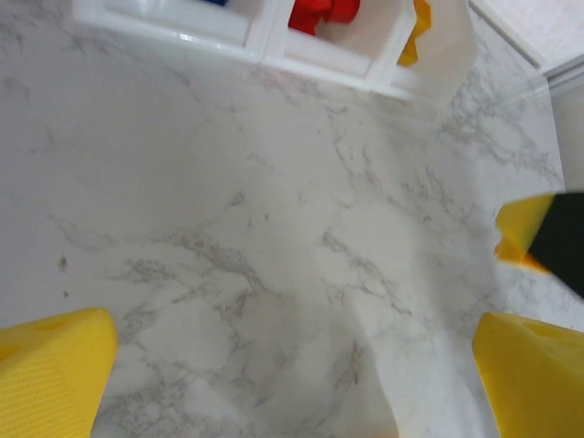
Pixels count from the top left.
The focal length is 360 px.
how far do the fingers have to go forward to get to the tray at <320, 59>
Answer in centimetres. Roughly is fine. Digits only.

24

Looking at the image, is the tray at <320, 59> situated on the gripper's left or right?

right

